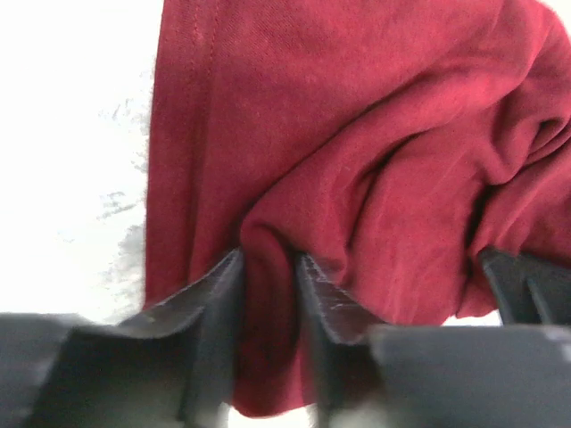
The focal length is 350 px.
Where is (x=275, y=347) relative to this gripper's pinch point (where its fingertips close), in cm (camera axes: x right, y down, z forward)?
(0.2, 4.1, 0.5)

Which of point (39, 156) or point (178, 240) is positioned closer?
point (39, 156)

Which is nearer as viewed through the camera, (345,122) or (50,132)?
(50,132)

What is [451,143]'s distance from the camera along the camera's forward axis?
0.202m

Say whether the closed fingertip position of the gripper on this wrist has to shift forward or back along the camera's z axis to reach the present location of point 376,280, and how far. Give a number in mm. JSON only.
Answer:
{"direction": "forward", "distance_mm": 57}

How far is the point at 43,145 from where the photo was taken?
4.83 inches

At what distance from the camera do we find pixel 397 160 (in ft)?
0.622

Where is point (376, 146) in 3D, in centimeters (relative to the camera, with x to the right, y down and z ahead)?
(4.6, -3.4, 17.2)

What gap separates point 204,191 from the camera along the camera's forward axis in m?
0.151

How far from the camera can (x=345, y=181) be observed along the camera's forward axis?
0.175 m

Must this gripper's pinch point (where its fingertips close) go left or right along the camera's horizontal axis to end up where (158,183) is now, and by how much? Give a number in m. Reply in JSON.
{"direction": "left", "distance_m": 0.047}

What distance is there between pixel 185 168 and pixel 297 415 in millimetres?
208

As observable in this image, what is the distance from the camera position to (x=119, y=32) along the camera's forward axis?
0.398 feet

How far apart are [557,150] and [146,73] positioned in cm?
25.4

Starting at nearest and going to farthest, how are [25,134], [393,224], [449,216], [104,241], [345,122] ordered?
[25,134] < [104,241] < [345,122] < [393,224] < [449,216]

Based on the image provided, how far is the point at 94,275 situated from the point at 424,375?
0.494ft

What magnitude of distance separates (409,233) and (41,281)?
196 millimetres

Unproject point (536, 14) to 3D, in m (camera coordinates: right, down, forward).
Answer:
(0.131, -0.105, 0.180)

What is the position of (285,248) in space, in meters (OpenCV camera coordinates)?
(0.000, 0.014, 0.156)

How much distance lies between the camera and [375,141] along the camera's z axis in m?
0.169

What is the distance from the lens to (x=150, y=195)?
0.147 metres

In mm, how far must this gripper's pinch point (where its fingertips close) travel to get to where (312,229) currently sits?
22

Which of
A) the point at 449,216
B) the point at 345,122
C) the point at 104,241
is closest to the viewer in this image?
the point at 104,241

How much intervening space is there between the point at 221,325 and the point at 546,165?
24.4 centimetres

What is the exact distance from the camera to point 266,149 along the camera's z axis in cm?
15.4

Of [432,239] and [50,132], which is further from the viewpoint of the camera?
[432,239]
